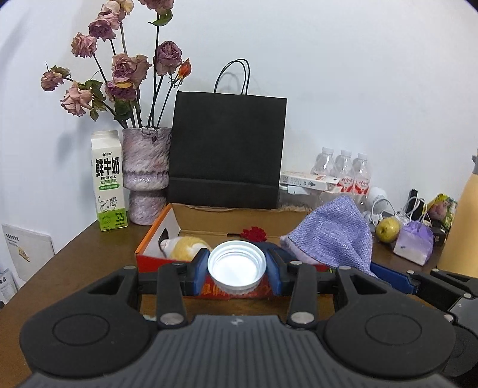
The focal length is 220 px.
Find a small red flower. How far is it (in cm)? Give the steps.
Location: (254, 233)
Edge pixels: (240, 234), (266, 234)
Span in the image = 266 - 240 = 26 px
Real span ≈ 5.7 cm
Distance from the camera = focal length × real span / span in the image = 220 × 5.7 / 26 = 48.2 cm
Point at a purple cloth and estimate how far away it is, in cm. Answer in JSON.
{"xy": [335, 236], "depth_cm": 19.7}
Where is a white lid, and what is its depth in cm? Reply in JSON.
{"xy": [237, 266], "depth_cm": 13.0}
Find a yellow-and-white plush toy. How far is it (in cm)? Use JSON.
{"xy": [184, 248], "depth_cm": 29.8}
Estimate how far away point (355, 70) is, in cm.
53.2
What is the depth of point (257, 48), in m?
0.515
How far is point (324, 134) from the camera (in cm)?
59.1
